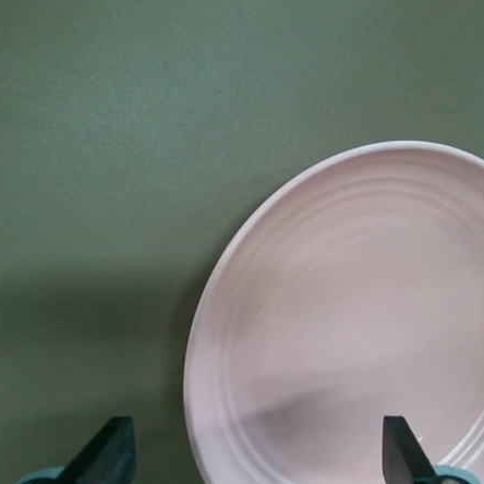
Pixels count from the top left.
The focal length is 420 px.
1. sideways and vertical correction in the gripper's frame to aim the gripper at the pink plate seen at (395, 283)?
Right: 0.064 metres, up: 0.049 metres.
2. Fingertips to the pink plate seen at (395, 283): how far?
0.095 metres.
